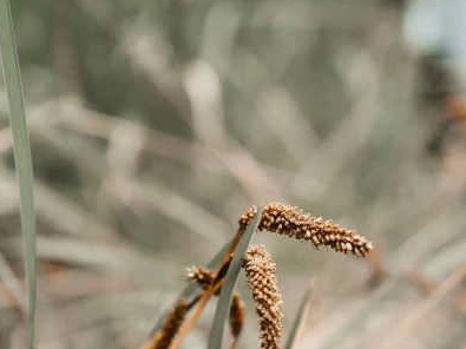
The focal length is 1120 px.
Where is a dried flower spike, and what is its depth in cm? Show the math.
Position in the image: (309, 229)
Edges: (248, 211), (372, 247)
Span in pixels = √((372 − 248)² + (247 − 211)²) = 129 px
Physical span ≈ 3.3 cm
Distance from the camera = focal length × physical span / span in pixels = 1120 × 3.3 / 129 = 28.7 cm
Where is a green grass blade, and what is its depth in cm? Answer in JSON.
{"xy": [18, 145], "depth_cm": 31.4}
